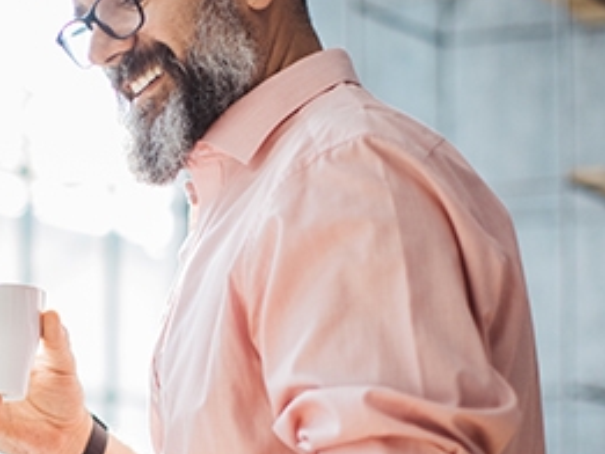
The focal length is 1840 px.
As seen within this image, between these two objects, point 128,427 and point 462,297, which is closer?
point 462,297

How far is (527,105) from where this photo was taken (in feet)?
16.0

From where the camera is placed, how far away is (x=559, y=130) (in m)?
4.76

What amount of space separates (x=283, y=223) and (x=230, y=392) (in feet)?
0.50

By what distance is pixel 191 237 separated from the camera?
1.76 m

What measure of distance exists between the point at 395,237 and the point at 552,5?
3537mm

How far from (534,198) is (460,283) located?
345 cm

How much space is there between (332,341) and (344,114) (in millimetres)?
232

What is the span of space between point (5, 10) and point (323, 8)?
39.2 inches

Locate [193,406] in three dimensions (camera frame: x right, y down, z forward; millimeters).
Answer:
(-91, 151, 1541)

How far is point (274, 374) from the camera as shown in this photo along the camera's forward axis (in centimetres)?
144

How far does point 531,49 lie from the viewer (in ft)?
16.0

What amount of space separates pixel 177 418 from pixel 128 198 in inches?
129

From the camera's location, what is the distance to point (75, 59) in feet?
6.06

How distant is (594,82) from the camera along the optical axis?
15.8 feet

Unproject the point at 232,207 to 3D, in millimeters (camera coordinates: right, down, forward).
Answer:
(-62, -18, 1653)

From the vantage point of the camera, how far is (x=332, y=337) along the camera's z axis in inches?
55.6

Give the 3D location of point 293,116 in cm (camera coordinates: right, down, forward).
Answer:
(-1, -10, 169)

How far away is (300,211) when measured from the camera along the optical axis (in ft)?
4.85

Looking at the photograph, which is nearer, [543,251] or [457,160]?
[457,160]

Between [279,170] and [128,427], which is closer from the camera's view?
[279,170]
